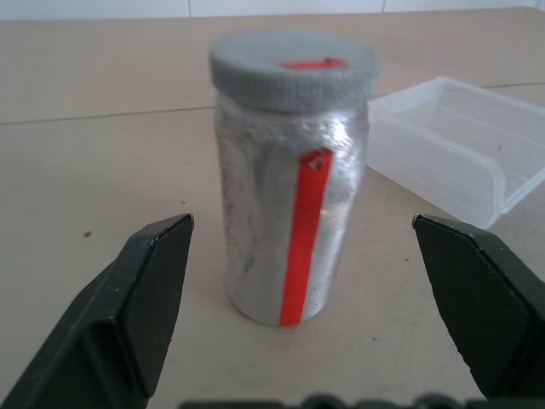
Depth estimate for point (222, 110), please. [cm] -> Approximately 9.8cm.
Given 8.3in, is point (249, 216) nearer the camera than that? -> Yep.
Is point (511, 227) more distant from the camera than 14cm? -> Yep.
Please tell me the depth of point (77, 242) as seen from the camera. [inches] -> Approximately 7.0in.
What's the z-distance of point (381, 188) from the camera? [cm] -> Approximately 22.8cm.
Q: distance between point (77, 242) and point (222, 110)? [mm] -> Approximately 129mm.
